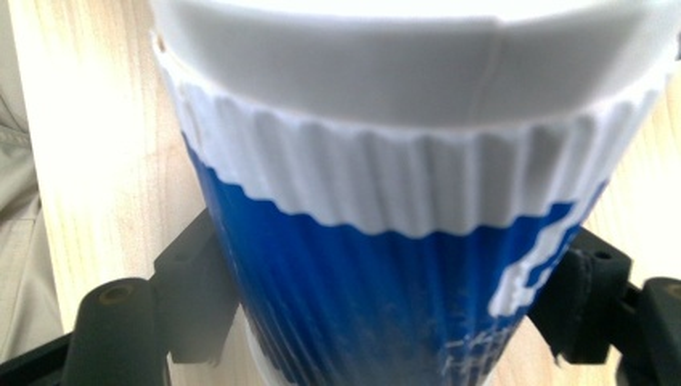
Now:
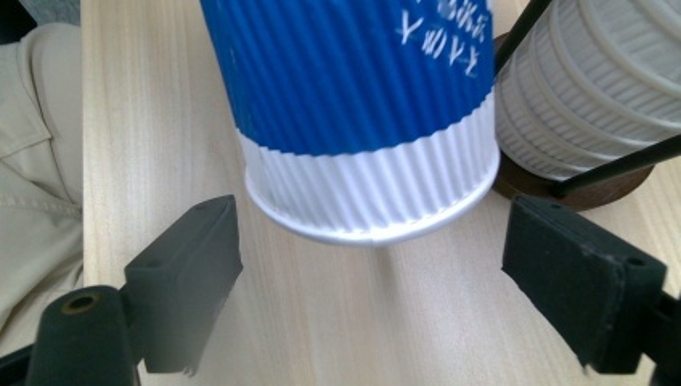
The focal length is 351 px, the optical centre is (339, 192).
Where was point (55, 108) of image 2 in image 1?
out of view
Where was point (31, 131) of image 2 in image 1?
out of view
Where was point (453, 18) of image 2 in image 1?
moved
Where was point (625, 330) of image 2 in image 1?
on the gripper
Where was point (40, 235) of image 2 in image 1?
out of view
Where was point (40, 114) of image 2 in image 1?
out of view
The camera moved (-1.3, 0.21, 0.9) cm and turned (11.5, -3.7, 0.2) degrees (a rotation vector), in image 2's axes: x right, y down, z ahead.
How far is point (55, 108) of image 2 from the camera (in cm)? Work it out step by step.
In image 1: out of view, so can't triangulate
Depth ≈ 26.4 cm
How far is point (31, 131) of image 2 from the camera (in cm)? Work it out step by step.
In image 1: out of view, so can't triangulate
Depth ≈ 25.7 cm
